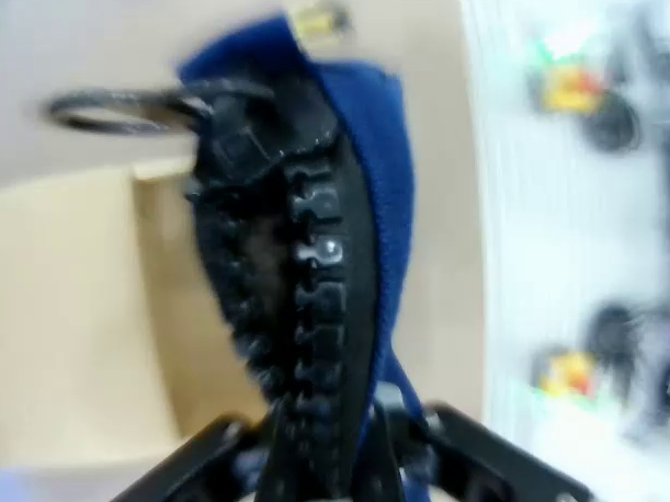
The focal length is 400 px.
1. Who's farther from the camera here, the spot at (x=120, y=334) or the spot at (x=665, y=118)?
It's the spot at (x=665, y=118).
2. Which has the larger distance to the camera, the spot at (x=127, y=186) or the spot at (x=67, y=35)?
The spot at (x=67, y=35) lies farther out.
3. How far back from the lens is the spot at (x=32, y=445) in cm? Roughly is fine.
The camera is 25 centimetres from the spot at (x=32, y=445).
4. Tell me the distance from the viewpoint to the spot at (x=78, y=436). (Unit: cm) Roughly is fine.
26 centimetres from the camera.
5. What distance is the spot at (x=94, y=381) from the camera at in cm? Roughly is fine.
The depth is 27 centimetres.
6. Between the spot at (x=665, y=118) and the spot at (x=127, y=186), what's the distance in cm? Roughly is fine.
I'd say 104 centimetres.
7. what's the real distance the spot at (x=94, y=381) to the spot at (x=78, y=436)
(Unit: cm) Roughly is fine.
They're about 6 centimetres apart.
